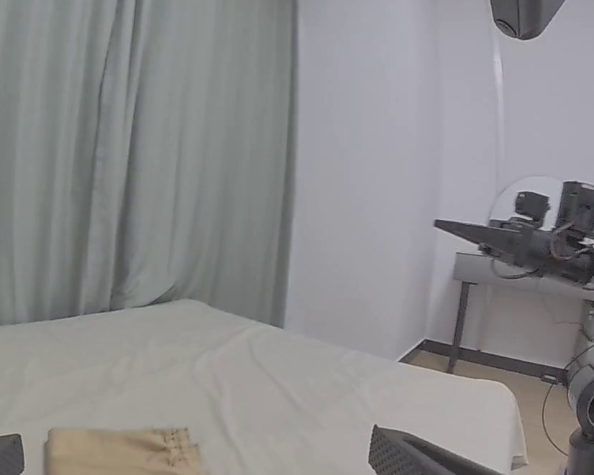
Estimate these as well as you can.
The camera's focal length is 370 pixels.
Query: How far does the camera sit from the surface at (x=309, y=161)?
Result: Its depth is about 2.396 meters.
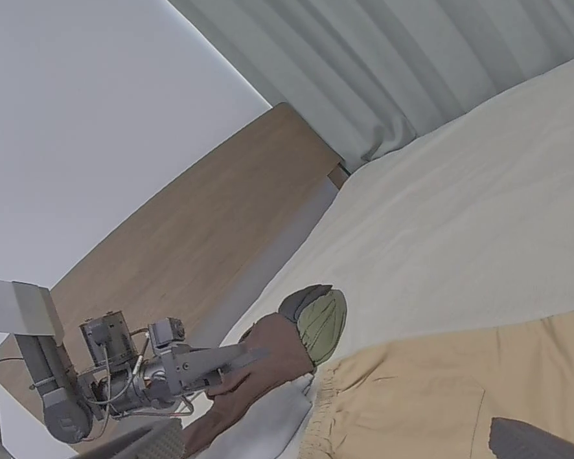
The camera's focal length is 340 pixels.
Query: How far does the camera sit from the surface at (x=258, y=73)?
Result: Its depth is about 1.455 meters.
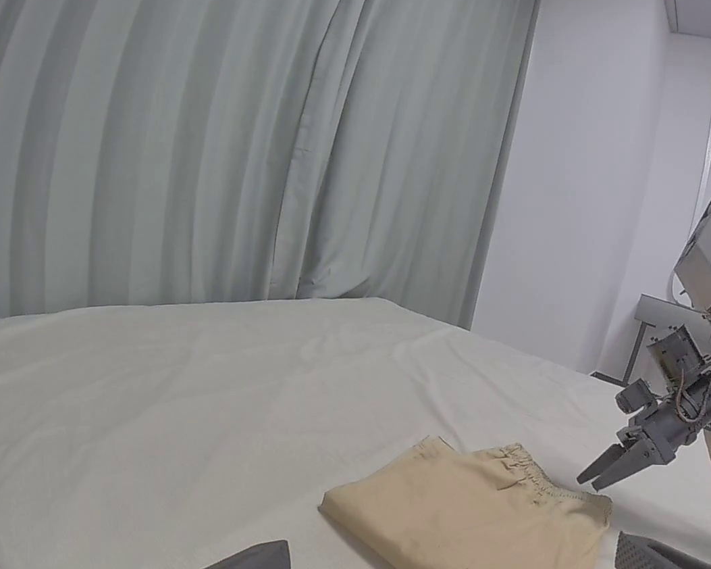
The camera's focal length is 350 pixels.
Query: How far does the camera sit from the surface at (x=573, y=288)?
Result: Its depth is about 1.794 meters.
